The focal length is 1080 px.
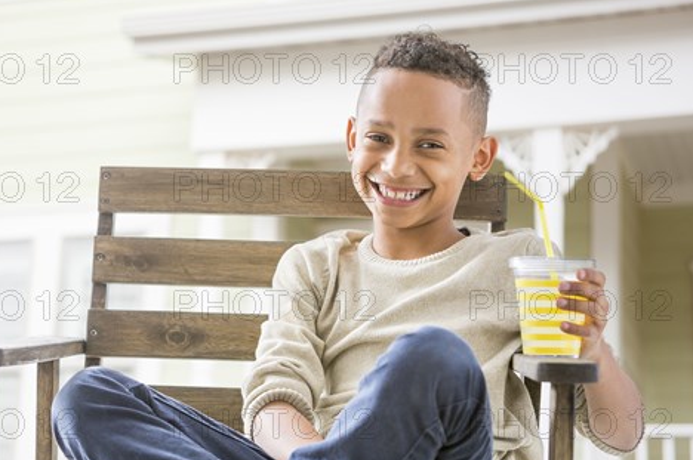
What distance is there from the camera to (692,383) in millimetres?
6176

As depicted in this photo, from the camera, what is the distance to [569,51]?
423cm

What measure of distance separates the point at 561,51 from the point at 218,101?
150 cm

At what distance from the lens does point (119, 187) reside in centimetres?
246

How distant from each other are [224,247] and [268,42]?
219 cm

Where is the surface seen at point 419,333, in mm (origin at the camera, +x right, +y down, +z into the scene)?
(95, 135, 1414)

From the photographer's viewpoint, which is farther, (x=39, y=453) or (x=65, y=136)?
(x=65, y=136)

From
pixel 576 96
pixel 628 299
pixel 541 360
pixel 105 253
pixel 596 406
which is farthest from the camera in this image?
pixel 628 299

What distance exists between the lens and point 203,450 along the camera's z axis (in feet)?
5.25

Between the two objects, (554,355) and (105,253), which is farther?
(105,253)

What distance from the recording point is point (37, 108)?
5719mm

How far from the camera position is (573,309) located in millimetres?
1648

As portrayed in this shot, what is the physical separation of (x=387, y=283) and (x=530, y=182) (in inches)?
93.5

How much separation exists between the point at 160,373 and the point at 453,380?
13.0 ft

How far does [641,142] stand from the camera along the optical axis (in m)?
5.49

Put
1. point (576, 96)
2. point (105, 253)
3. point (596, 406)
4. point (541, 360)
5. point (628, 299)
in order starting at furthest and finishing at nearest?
point (628, 299)
point (576, 96)
point (105, 253)
point (596, 406)
point (541, 360)

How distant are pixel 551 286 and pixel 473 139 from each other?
1.54ft

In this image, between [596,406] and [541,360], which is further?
[596,406]

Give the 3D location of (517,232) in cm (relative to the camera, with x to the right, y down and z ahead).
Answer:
(33, 1, 211)

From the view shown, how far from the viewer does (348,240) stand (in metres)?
2.19

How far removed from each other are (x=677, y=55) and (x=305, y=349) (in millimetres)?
2695

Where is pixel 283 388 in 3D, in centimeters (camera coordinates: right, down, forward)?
(-11, 27, 182)

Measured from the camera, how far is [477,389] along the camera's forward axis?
142cm
